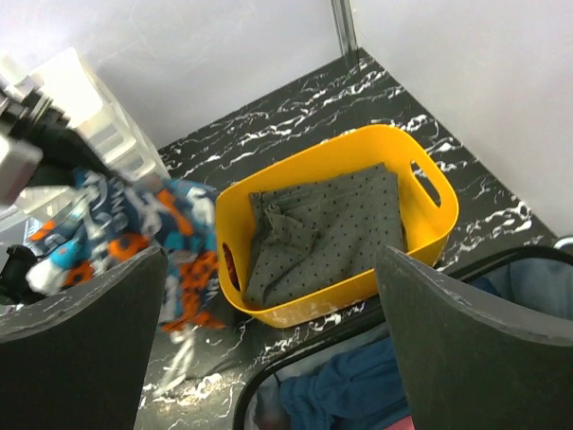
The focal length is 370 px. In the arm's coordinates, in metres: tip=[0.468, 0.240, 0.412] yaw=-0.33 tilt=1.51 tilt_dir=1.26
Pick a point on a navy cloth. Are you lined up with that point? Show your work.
Navy cloth: pixel (357, 391)
Where the gripper would land if lowered vertically: (346, 384)
Error right in the image ≈ 0.010 m
Error up in the image ≈ -0.006 m
Image right, in the arm's axes = (cos(yaw), sin(yaw)) = (cos(-0.33), sin(-0.33)) = (0.946, -0.324)
Image up, in the arm's axes = (-sin(yaw), cos(yaw)) = (0.324, 0.946)
Move = error right · image right + error up · image up = 0.010 · (0.946, -0.324) + (-0.006) · (0.324, 0.946) = (0.008, -0.009) m
Target = tip + move = (0.468, 0.240) + (0.008, -0.009) = (0.476, 0.231) m
Distance to move = √(0.008² + (-0.009)²) = 0.012 m
Lined up (within 0.02 m)? 0.012 < 0.02, so yes
